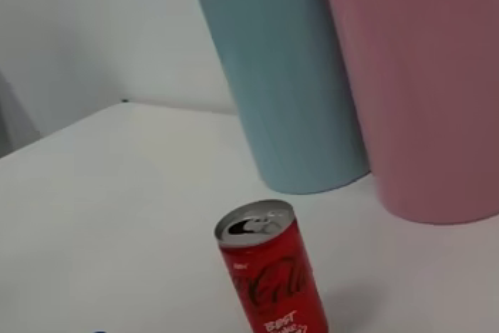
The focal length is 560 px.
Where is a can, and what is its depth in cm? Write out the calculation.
Position in the image: (266, 255)
Edge pixels: (239, 294), (310, 270)
Span in the image = √((310 − 239)² + (294 − 270)²) = 75 px
Actual span ≈ 4.8 cm
Depth = focal length × actual span / span in the image = 560 × 4.8 / 75 = 35.8 cm
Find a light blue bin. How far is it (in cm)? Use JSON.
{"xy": [276, 40], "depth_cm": 51.5}
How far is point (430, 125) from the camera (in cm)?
44.4
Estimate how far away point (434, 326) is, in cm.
38.1
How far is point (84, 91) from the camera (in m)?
1.214
